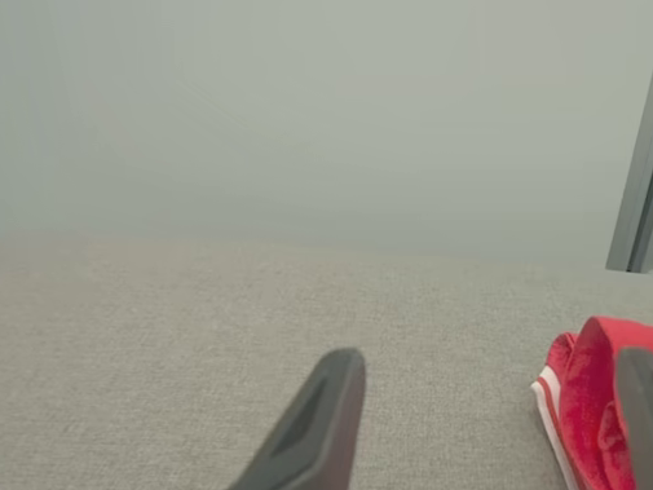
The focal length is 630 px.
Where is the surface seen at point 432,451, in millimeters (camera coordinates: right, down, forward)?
(44, 88, 263)

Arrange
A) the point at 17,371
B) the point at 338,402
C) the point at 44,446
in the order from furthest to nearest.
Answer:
the point at 17,371
the point at 44,446
the point at 338,402

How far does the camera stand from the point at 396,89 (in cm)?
69.6

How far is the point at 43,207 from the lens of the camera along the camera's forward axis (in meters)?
0.80

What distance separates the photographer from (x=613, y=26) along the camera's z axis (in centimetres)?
64.0

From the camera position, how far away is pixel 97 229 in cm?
80.0

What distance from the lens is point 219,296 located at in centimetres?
40.3

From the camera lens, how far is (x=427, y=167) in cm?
72.1

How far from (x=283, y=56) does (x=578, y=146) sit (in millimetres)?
327

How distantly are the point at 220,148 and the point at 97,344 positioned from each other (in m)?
0.42

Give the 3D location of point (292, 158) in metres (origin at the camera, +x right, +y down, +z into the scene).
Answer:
(-0.031, -0.093, 0.738)

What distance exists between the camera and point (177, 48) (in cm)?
71.0

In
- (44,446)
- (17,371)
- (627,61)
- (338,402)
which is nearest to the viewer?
(338,402)

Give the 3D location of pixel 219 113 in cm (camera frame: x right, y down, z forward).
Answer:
(-10.4, -13.5, 73.0)

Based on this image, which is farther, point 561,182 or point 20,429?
point 561,182

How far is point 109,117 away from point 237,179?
13.6 cm

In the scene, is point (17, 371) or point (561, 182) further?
point (561, 182)

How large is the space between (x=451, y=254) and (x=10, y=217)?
0.49 metres

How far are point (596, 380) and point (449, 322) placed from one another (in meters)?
0.15

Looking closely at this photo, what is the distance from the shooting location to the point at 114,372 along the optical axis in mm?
329

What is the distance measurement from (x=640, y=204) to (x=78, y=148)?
2.047 ft

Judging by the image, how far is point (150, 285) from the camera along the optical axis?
41.8cm

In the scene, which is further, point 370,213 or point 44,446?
point 370,213
